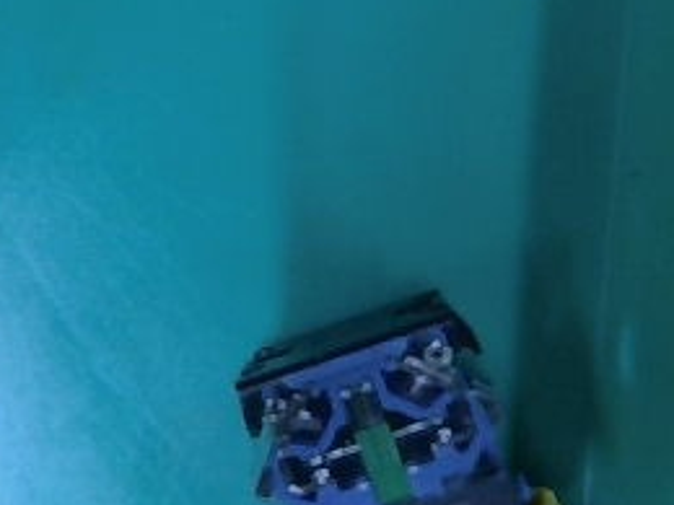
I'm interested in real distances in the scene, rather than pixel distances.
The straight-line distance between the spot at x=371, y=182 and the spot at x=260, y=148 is 0.7 inches.
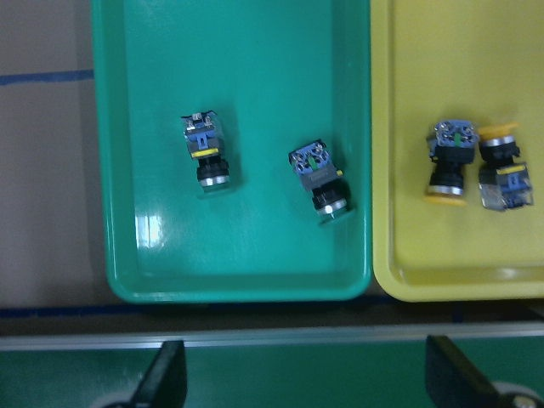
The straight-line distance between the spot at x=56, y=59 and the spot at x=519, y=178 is 17.5 inches.
